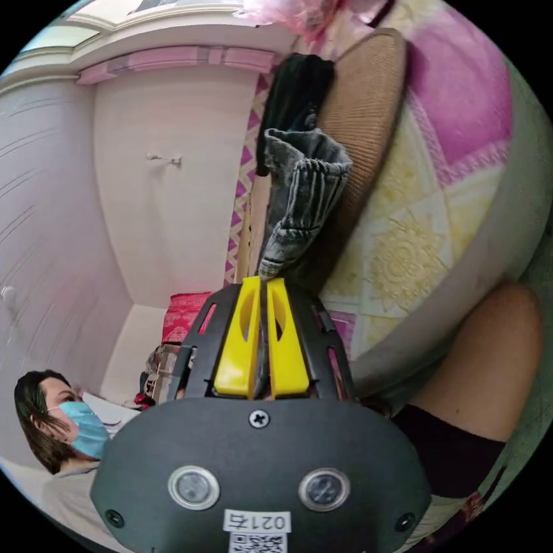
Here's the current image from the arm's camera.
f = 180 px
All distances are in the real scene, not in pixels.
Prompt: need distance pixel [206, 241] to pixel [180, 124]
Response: 1.52 m

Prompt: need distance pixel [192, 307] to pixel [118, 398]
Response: 2.13 m

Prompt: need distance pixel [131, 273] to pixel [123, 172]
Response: 1.79 m

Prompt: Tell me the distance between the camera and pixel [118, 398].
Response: 1.91 m

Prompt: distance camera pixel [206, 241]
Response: 2.43 m

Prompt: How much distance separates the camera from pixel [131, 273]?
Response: 2.63 m

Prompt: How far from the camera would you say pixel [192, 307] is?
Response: 2.96 m

